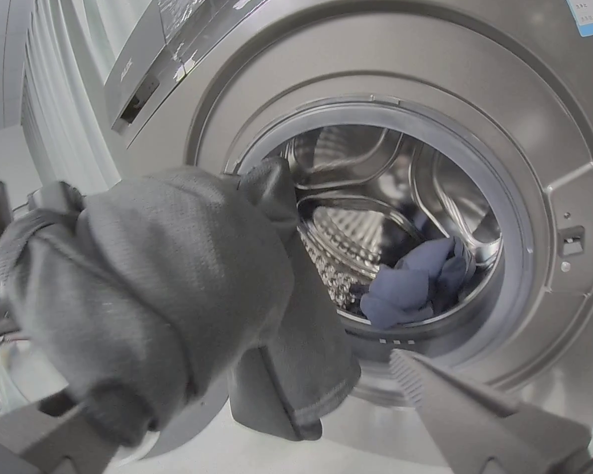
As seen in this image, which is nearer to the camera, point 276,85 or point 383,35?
point 383,35

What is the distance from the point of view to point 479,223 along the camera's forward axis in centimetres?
44.0

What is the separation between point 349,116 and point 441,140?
0.225 ft

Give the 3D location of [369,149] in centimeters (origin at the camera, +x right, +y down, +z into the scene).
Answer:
(13.8, -16.3, 46.3)

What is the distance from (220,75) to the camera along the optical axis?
21.1cm

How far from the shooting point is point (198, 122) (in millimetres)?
255

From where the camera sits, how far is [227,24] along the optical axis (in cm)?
17.8

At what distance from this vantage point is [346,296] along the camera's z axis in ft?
1.781

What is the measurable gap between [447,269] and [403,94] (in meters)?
0.329

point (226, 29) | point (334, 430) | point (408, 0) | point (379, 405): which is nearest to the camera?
point (408, 0)

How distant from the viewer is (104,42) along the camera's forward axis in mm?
910

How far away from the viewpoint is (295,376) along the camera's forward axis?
7.34 inches

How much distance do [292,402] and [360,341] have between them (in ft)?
0.650

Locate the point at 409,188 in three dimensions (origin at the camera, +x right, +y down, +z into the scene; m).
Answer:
(0.210, -0.087, 0.458)

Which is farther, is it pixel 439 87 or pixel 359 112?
pixel 359 112

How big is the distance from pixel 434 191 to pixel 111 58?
1528 millimetres

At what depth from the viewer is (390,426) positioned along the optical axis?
380 mm

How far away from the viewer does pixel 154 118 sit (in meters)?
0.282

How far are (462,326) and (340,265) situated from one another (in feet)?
1.213

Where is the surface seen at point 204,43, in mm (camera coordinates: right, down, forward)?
(-84, -183, 197)

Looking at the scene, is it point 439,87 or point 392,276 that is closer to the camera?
point 439,87

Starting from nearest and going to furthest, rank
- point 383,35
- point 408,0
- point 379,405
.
point 408,0
point 383,35
point 379,405

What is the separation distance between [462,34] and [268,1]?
0.144m
